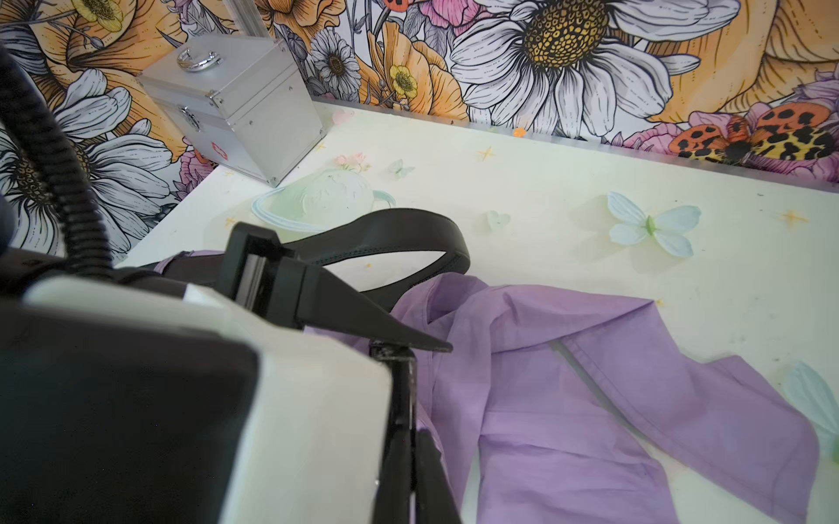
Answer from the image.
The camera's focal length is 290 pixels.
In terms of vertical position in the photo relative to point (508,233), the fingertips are further down.
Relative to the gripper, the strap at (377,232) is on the left.
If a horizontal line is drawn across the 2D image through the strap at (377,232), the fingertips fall below it.
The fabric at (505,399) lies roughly 22.2 centimeters from the fingertips.
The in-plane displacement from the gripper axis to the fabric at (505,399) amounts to 9.0 centimeters right and 14.3 centimeters down.
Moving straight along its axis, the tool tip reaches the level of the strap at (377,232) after 13.2 centimeters.
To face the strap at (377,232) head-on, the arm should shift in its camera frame up.
